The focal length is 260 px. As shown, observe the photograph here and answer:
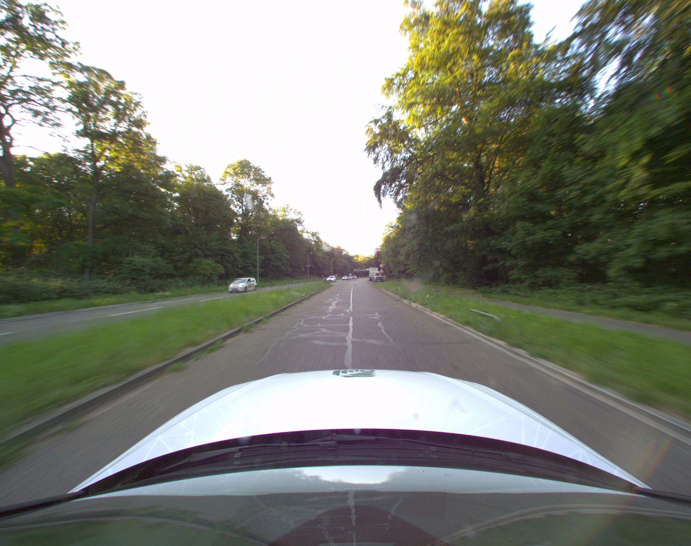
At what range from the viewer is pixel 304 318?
9.47 meters

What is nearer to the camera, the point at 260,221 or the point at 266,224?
the point at 266,224

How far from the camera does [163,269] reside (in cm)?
2843

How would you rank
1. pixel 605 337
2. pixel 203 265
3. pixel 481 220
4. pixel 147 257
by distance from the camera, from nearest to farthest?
pixel 605 337 → pixel 481 220 → pixel 147 257 → pixel 203 265

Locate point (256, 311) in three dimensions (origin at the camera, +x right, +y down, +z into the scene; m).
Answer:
(-3.34, 1.41, 9.16)

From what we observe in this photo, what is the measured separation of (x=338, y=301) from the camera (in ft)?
51.6

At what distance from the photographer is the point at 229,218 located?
3715 centimetres

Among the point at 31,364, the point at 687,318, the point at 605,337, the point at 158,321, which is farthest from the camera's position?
the point at 687,318

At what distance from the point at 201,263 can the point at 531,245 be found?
34174mm

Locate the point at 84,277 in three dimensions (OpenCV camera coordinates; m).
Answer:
(-24.66, 0.51, 23.97)

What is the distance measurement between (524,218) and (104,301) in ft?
79.1

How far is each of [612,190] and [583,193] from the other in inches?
99.3

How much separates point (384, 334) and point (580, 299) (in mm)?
8741

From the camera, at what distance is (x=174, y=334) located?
17.6 feet

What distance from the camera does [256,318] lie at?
8714 mm

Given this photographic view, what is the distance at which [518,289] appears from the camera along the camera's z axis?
15.2m

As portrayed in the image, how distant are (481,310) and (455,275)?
64.4 feet

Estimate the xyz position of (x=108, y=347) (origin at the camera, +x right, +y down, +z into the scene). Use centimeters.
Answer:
(-391, 122, 419)

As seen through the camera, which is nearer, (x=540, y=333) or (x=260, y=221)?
(x=540, y=333)

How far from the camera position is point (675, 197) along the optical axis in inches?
344

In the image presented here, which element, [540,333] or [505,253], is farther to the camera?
[505,253]

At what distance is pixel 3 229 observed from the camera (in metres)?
20.9

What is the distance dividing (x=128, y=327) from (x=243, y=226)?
5452 centimetres
